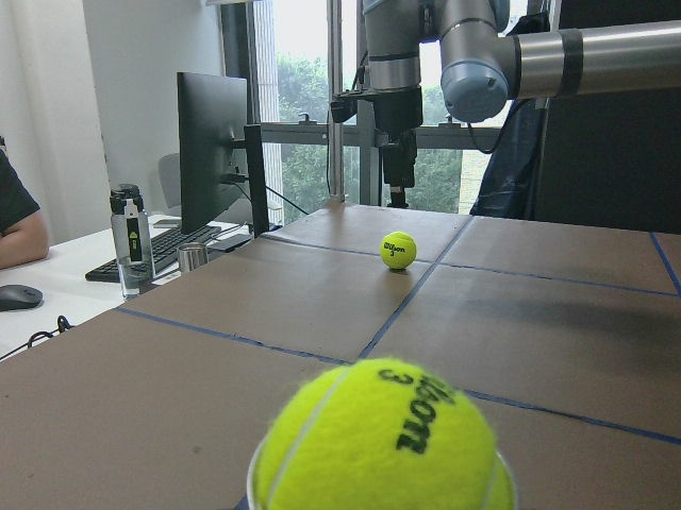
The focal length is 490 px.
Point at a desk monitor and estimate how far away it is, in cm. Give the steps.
Position in the image: (211, 101)
Edges: (211, 76), (215, 217)
Size in the image = √((215 − 211)² + (217 − 76)²) = 141 px
Physical size ≈ 31.1 cm
Depth = focal length × physical size ÷ size in the image = 490 × 31.1 ÷ 141 = 108.1 cm
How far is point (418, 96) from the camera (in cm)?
72.9
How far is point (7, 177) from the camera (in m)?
1.25
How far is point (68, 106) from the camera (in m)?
2.17
